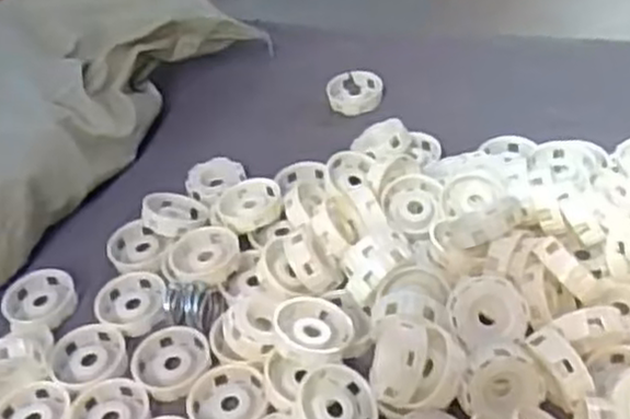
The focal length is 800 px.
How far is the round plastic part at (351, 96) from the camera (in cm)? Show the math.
Opposite edges: (325, 93), (383, 93)
Real size ≈ 6.6 cm
Size in the image = 383 − 325 = 58 px
Distance = focal length × real size ÷ size in the image = 800 × 6.6 ÷ 58 = 91.0 cm
